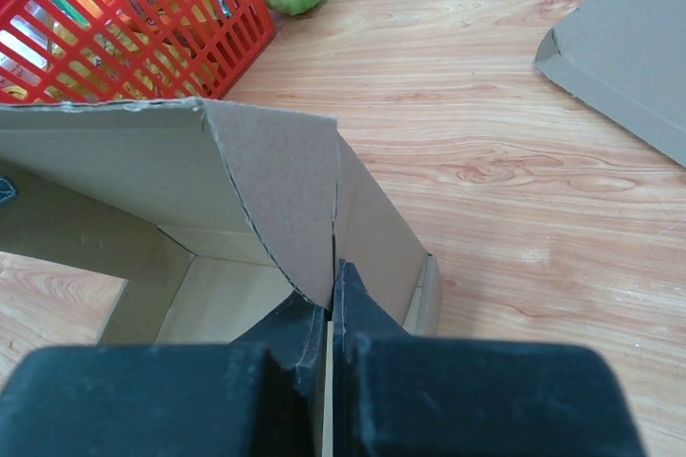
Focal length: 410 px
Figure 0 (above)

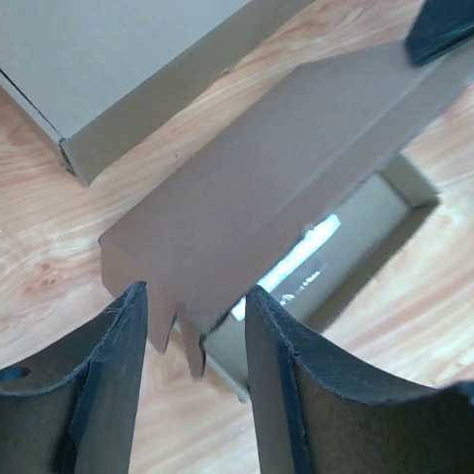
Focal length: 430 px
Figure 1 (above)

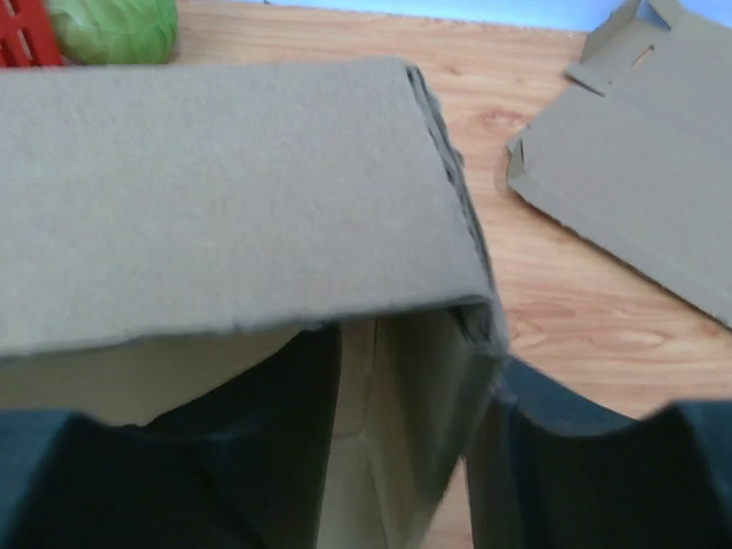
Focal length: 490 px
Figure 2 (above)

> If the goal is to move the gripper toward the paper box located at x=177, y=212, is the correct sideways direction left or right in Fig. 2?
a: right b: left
b: left
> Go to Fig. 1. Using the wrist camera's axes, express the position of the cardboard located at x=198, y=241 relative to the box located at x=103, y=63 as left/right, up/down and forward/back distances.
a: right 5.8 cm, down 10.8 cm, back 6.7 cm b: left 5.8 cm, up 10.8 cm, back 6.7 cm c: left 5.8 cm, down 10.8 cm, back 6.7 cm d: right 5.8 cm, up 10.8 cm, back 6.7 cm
a: right 5.8 cm, down 10.8 cm, back 6.7 cm
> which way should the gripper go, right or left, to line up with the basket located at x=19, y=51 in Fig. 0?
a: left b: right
a: left
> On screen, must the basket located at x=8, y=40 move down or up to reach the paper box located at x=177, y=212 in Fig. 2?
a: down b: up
a: down
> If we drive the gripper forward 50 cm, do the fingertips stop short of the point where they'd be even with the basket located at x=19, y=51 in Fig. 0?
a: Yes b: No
b: No
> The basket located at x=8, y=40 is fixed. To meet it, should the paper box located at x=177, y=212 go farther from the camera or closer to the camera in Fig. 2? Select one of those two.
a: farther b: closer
a: farther
